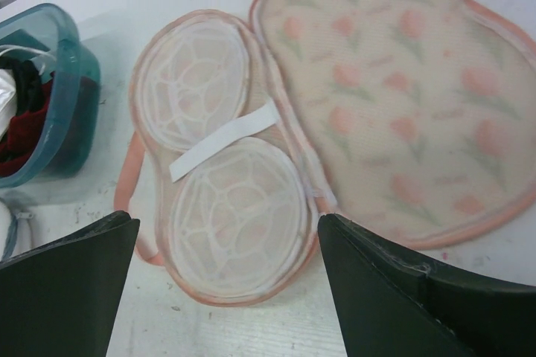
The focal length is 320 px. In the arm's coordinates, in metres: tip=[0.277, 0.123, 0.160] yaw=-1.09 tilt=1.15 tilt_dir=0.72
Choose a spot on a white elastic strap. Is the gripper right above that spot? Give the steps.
White elastic strap: at (253, 123)
Where the gripper would land: (303, 232)
Offset right in the image ≈ -0.048 m
Offset up in the image ≈ 0.107 m
Image right, in the arm's axes = (cos(yaw), sin(yaw)) = (cos(-1.09), sin(-1.09)) = (0.462, -0.887)
Image up, in the arm's axes = (-sin(yaw), cos(yaw)) = (0.887, 0.462)
Move = offset right · image right + offset up · image up = -0.048 · (0.462, -0.887) + 0.107 · (0.887, 0.462) = (0.073, 0.092) m
Target = tip + move = (0.277, 0.123) + (0.073, 0.092) = (0.350, 0.215) m
Distance to move = √(0.073² + 0.092²) = 0.117 m
Lined up (within 0.02 m)? 0.117 ≥ 0.02, so no
